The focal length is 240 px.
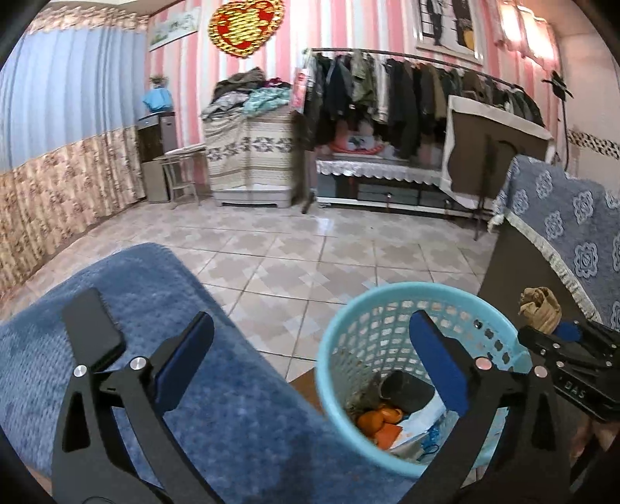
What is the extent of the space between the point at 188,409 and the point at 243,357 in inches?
3.26

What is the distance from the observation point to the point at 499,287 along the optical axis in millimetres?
628

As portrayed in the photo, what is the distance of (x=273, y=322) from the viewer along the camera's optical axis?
35.26 inches

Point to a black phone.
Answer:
(93, 330)

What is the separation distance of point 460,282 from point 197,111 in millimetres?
2801

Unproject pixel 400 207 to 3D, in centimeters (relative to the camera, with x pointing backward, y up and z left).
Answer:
(-184.2, 32.4, -73.6)

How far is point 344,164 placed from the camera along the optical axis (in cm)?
179.8

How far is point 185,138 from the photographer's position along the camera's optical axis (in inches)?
88.80

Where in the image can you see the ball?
(541, 308)

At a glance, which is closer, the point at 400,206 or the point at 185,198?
the point at 400,206

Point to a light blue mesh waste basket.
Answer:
(349, 333)

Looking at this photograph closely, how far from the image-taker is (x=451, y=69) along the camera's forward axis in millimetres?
1263

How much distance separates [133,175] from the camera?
7.088 feet

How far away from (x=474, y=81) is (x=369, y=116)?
0.975 meters

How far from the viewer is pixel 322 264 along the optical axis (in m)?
1.255

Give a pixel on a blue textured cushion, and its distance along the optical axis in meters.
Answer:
(216, 413), 0.154 meters

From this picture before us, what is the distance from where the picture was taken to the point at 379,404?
320 millimetres

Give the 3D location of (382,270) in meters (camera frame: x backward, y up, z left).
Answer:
(-1.196, -0.121, -0.376)

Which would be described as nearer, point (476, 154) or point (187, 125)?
point (476, 154)

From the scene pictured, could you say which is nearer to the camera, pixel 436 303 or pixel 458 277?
pixel 436 303

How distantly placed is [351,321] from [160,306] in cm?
23.8
